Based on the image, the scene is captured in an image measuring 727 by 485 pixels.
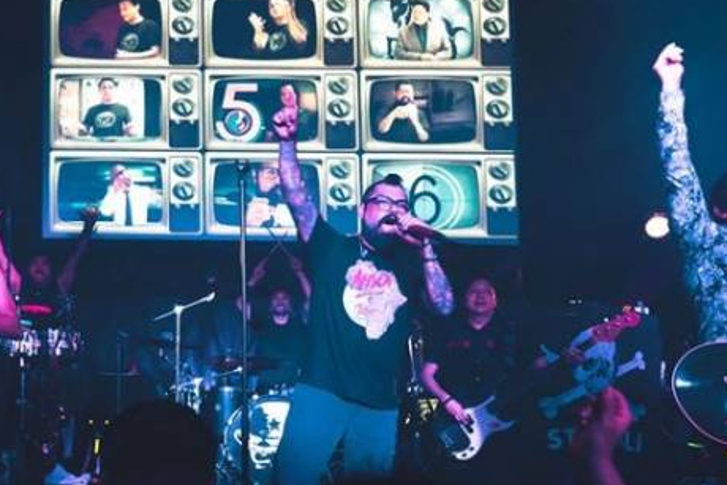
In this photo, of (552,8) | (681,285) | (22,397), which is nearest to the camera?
(681,285)

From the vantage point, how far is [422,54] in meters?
11.1

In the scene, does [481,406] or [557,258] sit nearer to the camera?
[481,406]

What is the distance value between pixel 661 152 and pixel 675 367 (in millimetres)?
1119

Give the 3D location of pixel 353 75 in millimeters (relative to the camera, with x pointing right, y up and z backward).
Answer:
(-91, 1503, -11084)

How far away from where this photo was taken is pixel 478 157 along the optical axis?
10.9 meters

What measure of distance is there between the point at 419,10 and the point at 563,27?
2.35 m

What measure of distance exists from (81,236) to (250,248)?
6.56 ft

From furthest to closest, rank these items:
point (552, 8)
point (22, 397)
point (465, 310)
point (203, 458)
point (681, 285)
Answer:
point (552, 8)
point (465, 310)
point (22, 397)
point (681, 285)
point (203, 458)

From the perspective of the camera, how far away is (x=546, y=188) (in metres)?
13.5

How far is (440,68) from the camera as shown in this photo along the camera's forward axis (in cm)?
1108

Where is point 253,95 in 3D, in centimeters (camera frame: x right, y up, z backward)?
(-98, 132, -1109)

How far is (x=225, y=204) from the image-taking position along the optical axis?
11.0m

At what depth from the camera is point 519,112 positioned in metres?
12.9

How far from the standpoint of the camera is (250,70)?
11.1 m

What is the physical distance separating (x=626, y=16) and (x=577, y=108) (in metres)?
1.54

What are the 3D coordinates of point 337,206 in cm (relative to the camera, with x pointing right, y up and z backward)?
(-23, 32, -1093)

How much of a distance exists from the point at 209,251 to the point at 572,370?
4320 mm

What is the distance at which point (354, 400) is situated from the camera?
22.6 feet

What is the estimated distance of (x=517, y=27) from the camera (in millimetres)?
12957

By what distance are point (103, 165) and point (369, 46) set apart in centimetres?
257

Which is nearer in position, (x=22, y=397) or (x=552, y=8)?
(x=22, y=397)

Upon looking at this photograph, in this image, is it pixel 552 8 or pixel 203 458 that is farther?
pixel 552 8
